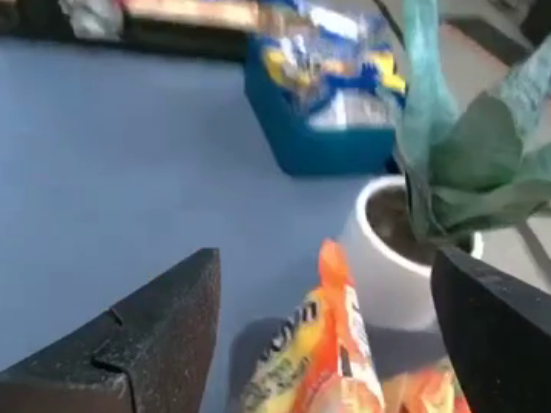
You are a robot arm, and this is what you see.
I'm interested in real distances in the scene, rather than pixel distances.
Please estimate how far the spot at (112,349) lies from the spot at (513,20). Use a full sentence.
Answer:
The spot at (513,20) lies at a distance from the spot at (112,349) of about 4000 mm.
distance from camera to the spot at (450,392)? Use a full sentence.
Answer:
From where the picture was taken, the spot at (450,392) is about 217 mm away.
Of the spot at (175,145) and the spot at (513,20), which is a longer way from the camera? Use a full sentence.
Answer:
Of the pair the spot at (175,145) and the spot at (513,20), the one farther out is the spot at (513,20).
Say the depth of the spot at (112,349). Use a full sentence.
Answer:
Looking through the camera, the spot at (112,349) is about 66 mm away.
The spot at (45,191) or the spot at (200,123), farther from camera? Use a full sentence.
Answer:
Comparing how far the spot at (45,191) and the spot at (200,123) are from the camera, the farther is the spot at (200,123).
